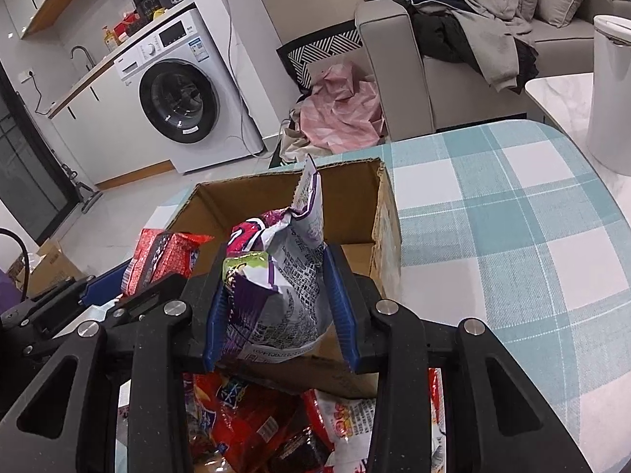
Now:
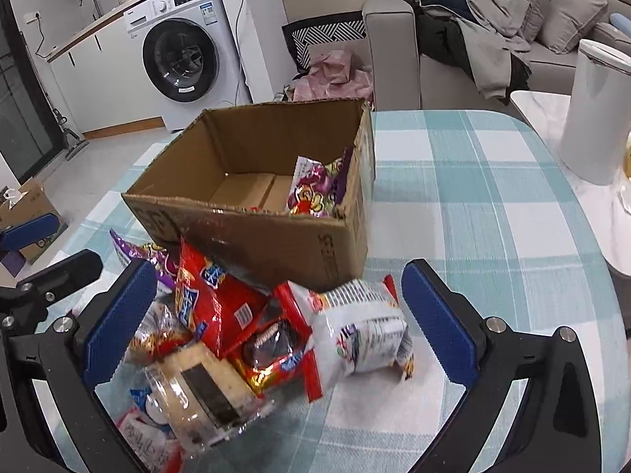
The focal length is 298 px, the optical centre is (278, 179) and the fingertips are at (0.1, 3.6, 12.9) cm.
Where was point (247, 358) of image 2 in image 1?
[273, 470]
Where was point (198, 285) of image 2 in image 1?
[215, 406]
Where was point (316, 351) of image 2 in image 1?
[335, 470]
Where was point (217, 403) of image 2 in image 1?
out of view
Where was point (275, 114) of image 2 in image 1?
[275, 185]
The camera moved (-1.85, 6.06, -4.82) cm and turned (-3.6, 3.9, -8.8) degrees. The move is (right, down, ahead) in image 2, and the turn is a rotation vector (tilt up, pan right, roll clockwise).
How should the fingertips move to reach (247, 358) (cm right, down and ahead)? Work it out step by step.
Match in image 1: (273, 470)
Lens distortion: too large to triangulate
Depth by eye ≈ 19.2 cm
Right of the camera ≈ -2.3 cm
Down from the camera ≈ 13.4 cm
Offset = (right, down, depth) − fingertips = (-2.3, 13.4, 19.2) − (0.1, 3.6, 12.9) = (-2.4, 9.8, 6.3) cm
Between the fingers? no
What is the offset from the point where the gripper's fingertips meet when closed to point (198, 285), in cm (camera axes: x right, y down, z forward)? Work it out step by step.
Match in image 1: (215, 406)
Lens distortion: too large to triangulate
Depth by eye ≈ 21.6 cm
Right of the camera ≈ -6.3 cm
Down from the camera ≈ 8.3 cm
Offset = (right, down, depth) − fingertips = (-6.3, 8.3, 21.6) − (0.1, 3.6, 12.9) = (-6.4, 4.7, 8.7) cm
Between the fingers? no
